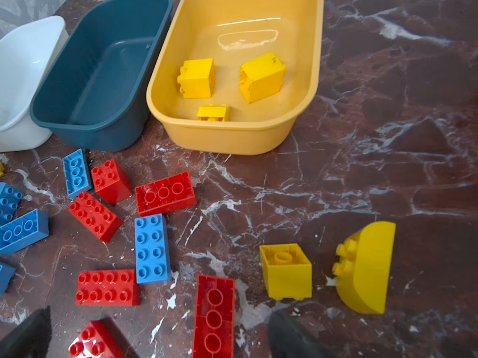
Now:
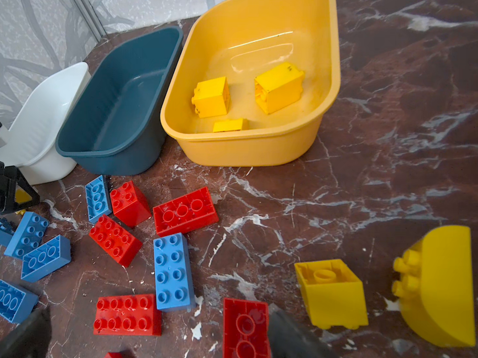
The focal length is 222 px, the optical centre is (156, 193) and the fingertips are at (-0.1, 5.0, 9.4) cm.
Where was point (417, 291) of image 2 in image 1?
[351, 272]
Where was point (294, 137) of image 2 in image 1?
[271, 132]
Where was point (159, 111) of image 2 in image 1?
[145, 90]
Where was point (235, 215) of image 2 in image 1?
[212, 199]
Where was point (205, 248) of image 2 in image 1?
[182, 228]
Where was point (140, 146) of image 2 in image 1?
[123, 123]
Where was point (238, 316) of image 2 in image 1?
[209, 290]
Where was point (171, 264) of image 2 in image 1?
[151, 243]
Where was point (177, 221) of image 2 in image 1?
[158, 202]
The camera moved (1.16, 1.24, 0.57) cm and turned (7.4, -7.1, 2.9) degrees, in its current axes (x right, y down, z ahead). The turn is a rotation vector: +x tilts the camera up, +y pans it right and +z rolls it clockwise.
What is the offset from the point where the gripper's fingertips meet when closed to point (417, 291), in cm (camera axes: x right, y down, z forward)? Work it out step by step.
Same point in image 1: (351, 272)
Lens distortion: small
With the camera's turn undone = (351, 272) rotated by (-7.4, 7.1, -2.9) degrees = (426, 307)
Parallax in y = 307 - 291 = 16 px
Pixels from centre = 307 - 193 = 114 px
Depth = (focal length * move down - pixels from centre * move ahead) / parallax = (222 * 1.24 - 114 * 0.57) / 16 = (275.28 - 64.98) / 16 = 210.3 / 16 = 13.1 cm
Right of the camera: about 15.5 cm
Down from the camera: about 5.4 cm
From the fingertips = (right, down, depth) - fingertips = (15.5, 5.4, 13.1) - (-0.1, 5.0, 9.4) = (15.6, 0.4, 3.7) cm
Would the fingertips close on that exact spot? no
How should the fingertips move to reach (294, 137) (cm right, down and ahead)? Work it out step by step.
Same point in image 1: (271, 132)
Lens distortion: small
With the camera's turn undone = (271, 132) rotated by (-7.4, 7.1, -2.9) degrees = (302, 152)
Parallax in y = 152 - 137 = 15 px
Pixels from centre = 152 - 193 = -41 px
Depth = (focal length * move down - pixels from centre * move ahead) / parallax = (222 * 1.24 - (-41) * 0.57) / 15 = (275.28 - (-23.37)) / 15 = 298.65 / 15 = 19.9 cm
Right of the camera: about 12.5 cm
Down from the camera: about -4.8 cm
From the fingertips = (right, down, depth) - fingertips = (12.5, -4.8, 19.9) - (-0.1, 5.0, 9.4) = (12.6, -9.8, 10.5) cm
Would the fingertips close on that exact spot? no
